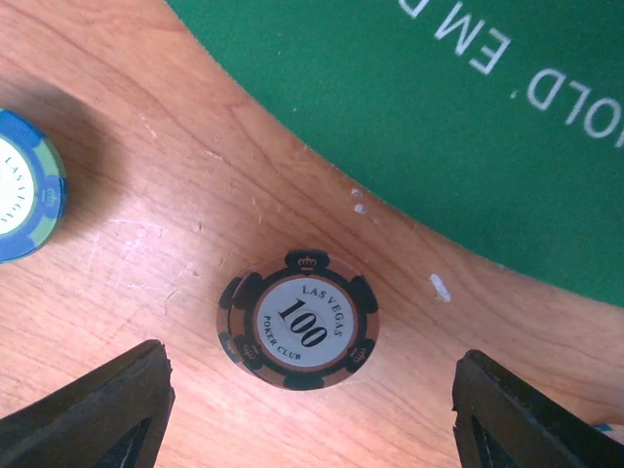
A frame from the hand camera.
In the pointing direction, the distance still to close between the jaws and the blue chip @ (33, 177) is 2 cm.
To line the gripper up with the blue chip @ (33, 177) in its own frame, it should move 7 cm left and 4 cm up.
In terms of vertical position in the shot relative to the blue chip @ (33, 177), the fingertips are further down.
